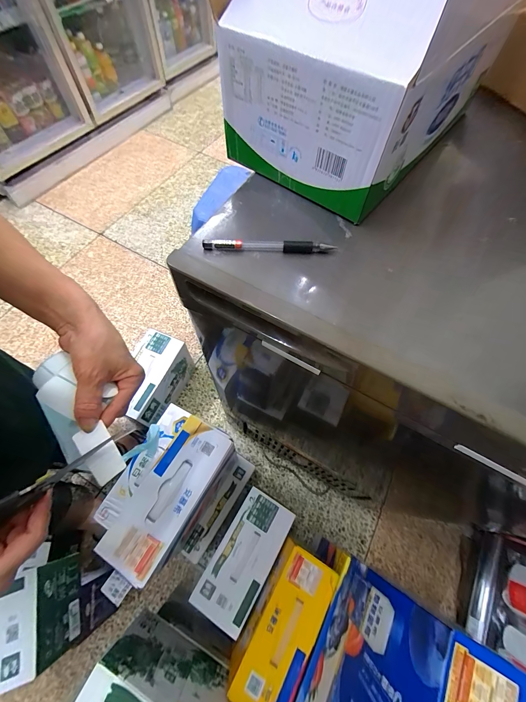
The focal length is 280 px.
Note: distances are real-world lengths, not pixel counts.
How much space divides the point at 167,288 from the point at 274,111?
1143 millimetres

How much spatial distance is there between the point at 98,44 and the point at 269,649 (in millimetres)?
2974

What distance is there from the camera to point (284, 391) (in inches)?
35.49

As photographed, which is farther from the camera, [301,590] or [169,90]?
[169,90]

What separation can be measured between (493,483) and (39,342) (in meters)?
1.60

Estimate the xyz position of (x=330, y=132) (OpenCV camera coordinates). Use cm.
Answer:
(6.5, -21.2, 27.0)

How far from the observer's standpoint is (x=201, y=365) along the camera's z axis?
1.14m

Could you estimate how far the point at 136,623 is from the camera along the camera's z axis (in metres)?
0.56

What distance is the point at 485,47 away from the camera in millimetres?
297

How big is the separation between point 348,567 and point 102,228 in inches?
70.60

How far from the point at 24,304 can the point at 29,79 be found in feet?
7.11

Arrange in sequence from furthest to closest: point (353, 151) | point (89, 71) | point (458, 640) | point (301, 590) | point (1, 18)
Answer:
point (89, 71), point (1, 18), point (301, 590), point (458, 640), point (353, 151)

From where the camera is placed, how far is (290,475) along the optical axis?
0.95 meters

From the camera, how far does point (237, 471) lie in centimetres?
81.3

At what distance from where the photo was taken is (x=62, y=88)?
1608mm

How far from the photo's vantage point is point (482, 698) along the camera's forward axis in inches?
11.13

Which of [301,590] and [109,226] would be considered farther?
[109,226]

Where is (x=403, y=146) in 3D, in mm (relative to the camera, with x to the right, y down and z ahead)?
(145, -210, 286)

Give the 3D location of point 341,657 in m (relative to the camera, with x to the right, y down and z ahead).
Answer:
(0.132, 0.514, 0.466)

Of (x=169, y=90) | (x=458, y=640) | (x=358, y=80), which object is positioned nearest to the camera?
(x=358, y=80)

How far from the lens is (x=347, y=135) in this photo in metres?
0.26

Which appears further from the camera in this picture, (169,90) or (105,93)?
(169,90)

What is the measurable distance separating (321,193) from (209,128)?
7.073 ft
